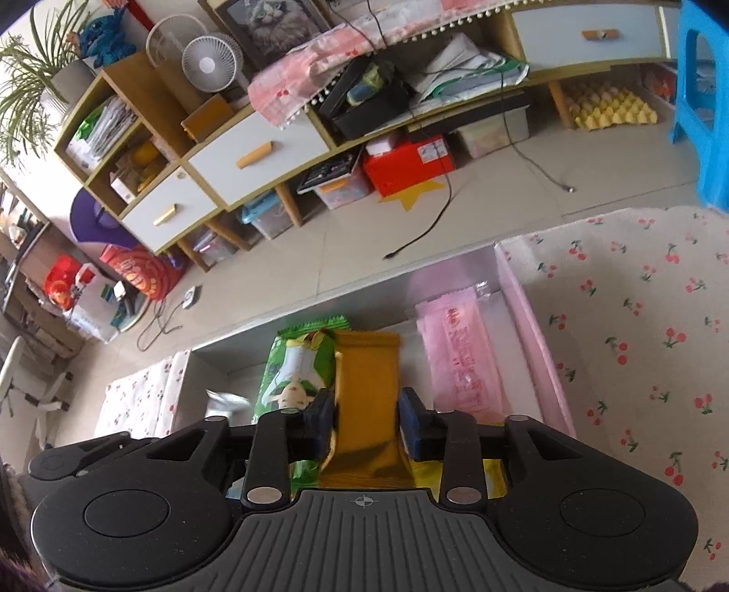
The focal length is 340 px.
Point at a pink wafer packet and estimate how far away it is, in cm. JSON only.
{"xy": [464, 370], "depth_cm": 16.9}
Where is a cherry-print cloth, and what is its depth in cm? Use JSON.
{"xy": [626, 290], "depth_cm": 17.2}
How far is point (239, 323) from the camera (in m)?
0.926
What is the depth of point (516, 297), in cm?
17.0
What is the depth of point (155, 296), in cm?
128.4
